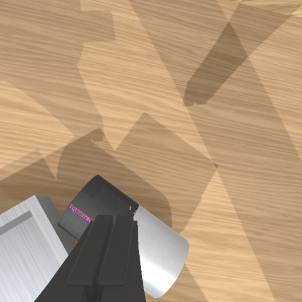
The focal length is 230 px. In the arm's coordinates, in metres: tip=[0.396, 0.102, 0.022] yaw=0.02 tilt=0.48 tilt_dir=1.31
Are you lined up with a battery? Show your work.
Battery: at (152, 232)
Spot straight below the gripper: (115, 224)
Error right in the picture ~ 0.018 m
Error up in the picture ~ -0.004 m
Picture right, in the arm's axes = (cos(yaw), sin(yaw)) = (cos(0.02), sin(0.02)) = (1.000, 0.020)
Picture up, in the arm's axes = (-sin(yaw), cos(yaw)) = (-0.020, 1.000)
Move = error right * picture right + error up * picture up = 0.018 * (1.000, 0.020) + (-0.004) * (-0.020, 1.000) = (0.018, -0.004) m
Goal = tip + move = (0.396, 0.102) + (0.018, -0.004) = (0.414, 0.098) m
Length of the move = sqrt(0.018**2 + (-0.004)**2) = 0.018 m
Lined up (within 0.02 m)? 0.018 < 0.02, so yes
